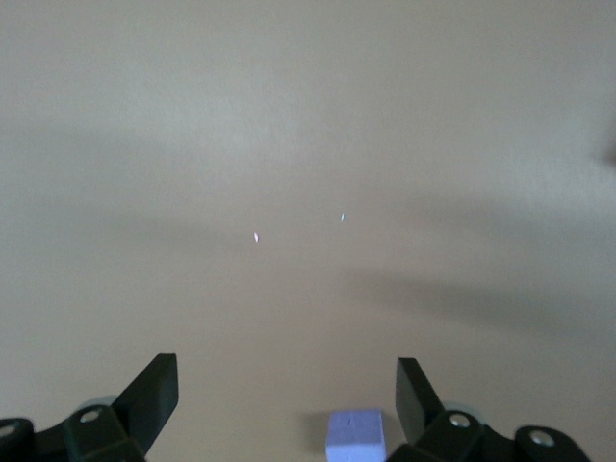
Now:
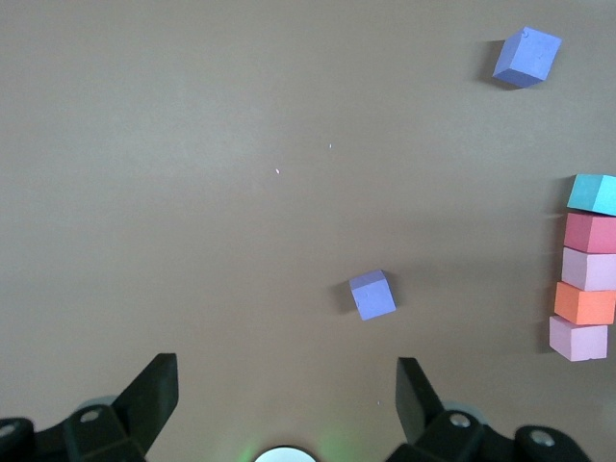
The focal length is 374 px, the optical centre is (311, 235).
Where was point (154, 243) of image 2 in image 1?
[70, 293]
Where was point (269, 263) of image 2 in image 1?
[220, 359]
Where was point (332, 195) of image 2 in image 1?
[330, 288]
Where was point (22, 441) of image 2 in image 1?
on the gripper
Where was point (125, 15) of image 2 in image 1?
out of view
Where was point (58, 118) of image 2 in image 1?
out of view
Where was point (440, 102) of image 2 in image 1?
[535, 183]
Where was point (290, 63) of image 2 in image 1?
[305, 74]
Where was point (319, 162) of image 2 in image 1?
[320, 235]
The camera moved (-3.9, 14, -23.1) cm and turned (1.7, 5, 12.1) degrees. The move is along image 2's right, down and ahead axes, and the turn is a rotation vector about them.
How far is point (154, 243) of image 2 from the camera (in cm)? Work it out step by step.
In image 1: (70, 293)
Lens distortion: small
With the camera's turn undone = (70, 293) rotated by (-1.7, -5, -12.1) degrees = (40, 365)
Parallax in y = 365 - 243 = 122 px
Pixels from centre = 365 - 235 = 130 px
Depth = (focal length * move down - pixels from centre * move ahead) / parallax = (374 * 14 - 130 * (-23.1)) / 122 = (5236 - (-3003)) / 122 = 8239 / 122 = 67.5 cm
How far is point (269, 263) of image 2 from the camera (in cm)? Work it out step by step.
In image 1: (220, 359)
Lens distortion: small
With the camera's turn undone = (220, 359) rotated by (-1.7, -5, -12.1) degrees = (214, 395)
Parallax in y = 395 - 263 = 132 px
Pixels from centre = 395 - 235 = 160 px
Depth = (focal length * move down - pixels from centre * move ahead) / parallax = (374 * 14 - 160 * (-23.1)) / 132 = (5236 - (-3696)) / 132 = 8932 / 132 = 67.7 cm
